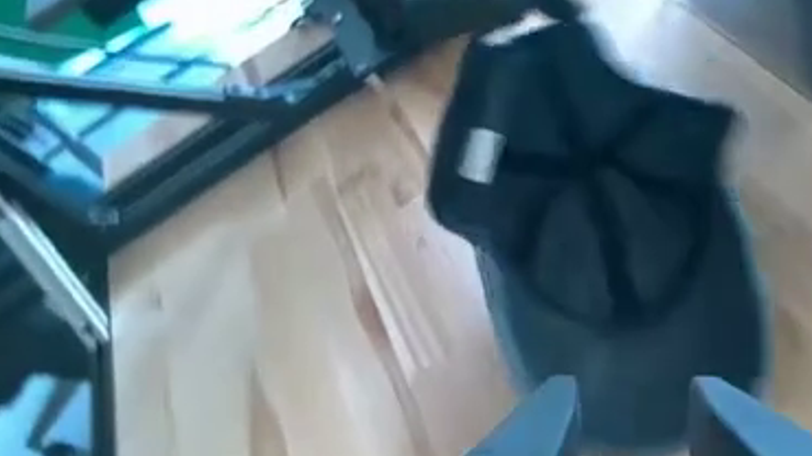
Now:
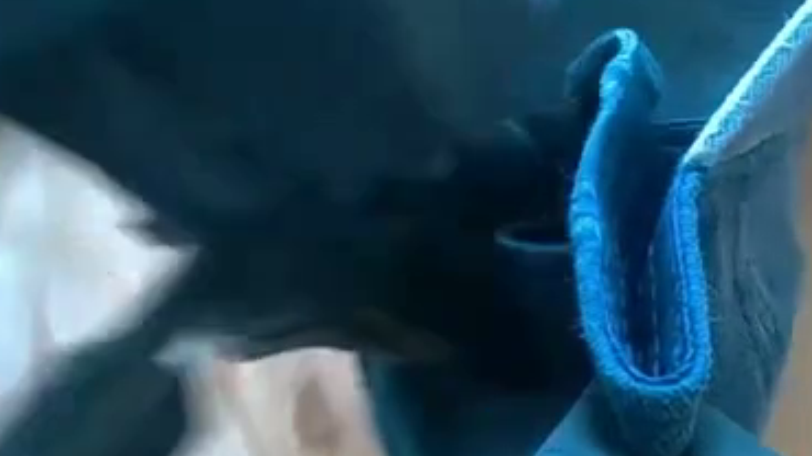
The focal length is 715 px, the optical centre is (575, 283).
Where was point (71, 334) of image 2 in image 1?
[286, 405]
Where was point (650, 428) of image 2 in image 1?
on the gripper
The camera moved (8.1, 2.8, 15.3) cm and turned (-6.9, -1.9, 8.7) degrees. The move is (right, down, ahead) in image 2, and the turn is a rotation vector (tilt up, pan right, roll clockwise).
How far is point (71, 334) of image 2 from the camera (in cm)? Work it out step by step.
Match in image 1: (286, 405)
Lens distortion: small
Corrected for the turn = (286, 405) rotated by (6.9, 1.9, -8.7) degrees = (332, 356)
Parallax in x = 332 − 71 = 261 px
Pixels from centre = 332 − 575 = -243 px
Depth = (focal length × move right − pixels from centre × move ahead) / parallax = (715 × 8.1 − (-243) × 15.3) / 261 = (5791.5 − (-3717.9)) / 261 = 9509.4 / 261 = 36.4 cm
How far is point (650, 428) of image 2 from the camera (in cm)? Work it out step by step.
Match in image 1: it moves with the camera, so can't triangulate
Depth ≈ 8.0 cm
